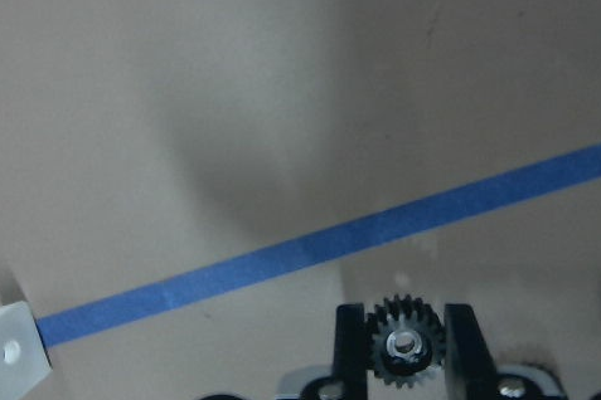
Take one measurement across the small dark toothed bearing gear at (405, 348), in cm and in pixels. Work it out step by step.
Actual span ~ 2.1 cm
Endpoints: (405, 296), (405, 385)
Span in pixels = 385 - 296 = 89 px
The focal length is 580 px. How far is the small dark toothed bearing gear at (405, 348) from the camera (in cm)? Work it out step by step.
Depth = focal length * actual span / span in pixels = 580 * 2.1 / 89 = 13.7 cm
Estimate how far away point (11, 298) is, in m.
0.17
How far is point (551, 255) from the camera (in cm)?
16.6
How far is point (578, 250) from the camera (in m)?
0.17
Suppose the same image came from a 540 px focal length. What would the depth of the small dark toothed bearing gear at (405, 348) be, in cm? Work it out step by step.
Depth = focal length * actual span / span in pixels = 540 * 2.1 / 89 = 12.7 cm
